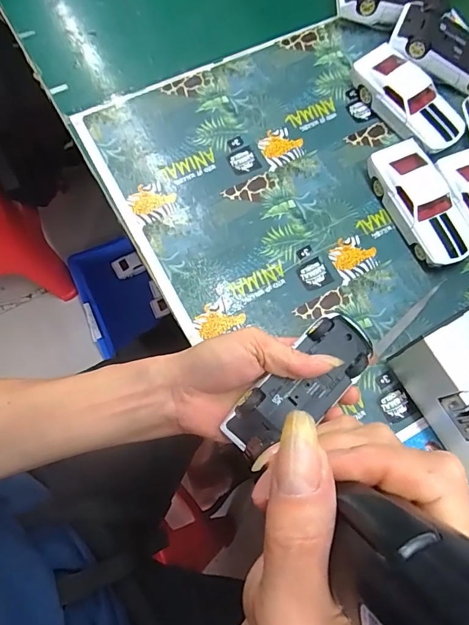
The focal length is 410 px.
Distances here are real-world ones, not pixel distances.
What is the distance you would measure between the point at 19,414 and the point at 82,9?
45.1 cm

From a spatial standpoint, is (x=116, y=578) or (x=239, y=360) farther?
(x=116, y=578)

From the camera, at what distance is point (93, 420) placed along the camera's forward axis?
1.008 feet

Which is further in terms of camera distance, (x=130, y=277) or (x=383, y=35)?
(x=130, y=277)

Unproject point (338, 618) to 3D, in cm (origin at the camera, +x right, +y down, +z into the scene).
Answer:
(3.3, 9.7, 12.1)

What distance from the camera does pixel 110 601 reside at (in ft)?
1.34

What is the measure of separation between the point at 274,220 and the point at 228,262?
0.207 feet

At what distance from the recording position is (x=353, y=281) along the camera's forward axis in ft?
1.28

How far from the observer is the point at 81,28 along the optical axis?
0.49 meters

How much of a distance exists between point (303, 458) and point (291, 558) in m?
0.03

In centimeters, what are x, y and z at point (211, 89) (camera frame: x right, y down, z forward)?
(-2.2, -23.4, 46.5)

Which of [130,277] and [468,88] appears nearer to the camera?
[468,88]

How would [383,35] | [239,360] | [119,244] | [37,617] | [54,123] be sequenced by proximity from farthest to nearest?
[119,244]
[54,123]
[383,35]
[37,617]
[239,360]

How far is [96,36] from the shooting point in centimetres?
49.0

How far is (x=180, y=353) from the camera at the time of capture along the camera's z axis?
0.31 meters

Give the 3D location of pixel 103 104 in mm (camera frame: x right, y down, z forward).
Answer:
(-132, -211, 457)

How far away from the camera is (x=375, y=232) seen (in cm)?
40.6

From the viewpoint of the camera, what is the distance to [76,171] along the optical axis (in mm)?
1282

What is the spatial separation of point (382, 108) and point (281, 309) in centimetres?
24.2

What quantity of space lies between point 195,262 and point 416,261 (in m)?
0.21

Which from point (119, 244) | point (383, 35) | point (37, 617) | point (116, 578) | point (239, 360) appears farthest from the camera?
point (119, 244)

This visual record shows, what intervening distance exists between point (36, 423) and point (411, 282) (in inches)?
13.45

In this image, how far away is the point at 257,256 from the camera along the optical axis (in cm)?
39.9
